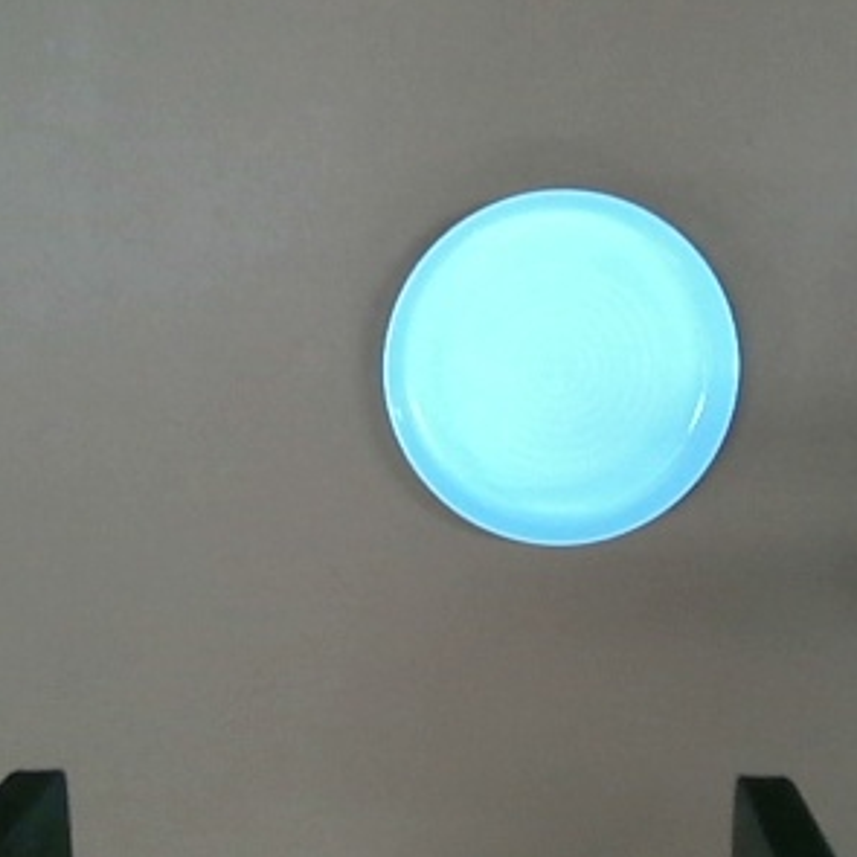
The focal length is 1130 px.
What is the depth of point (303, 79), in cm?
58.6
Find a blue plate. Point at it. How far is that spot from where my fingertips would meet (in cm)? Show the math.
Where the fingertips would meet: at (400, 839), depth: about 16.4 cm
Blue plate: at (562, 341), depth: about 60.0 cm
Forward = object depth - fingertip depth = 60.0 - 16.4 = 43.6 cm
Right of the fingertips: about 5.9 cm
Down from the fingertips: about -10.1 cm
Total distance = sqrt(forward^2 + right^2 + down^2) = sqrt(43.6^2 + 5.9^2 + (-10.1)^2) = 45.1 cm
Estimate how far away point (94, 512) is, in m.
0.607
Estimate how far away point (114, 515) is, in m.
0.607
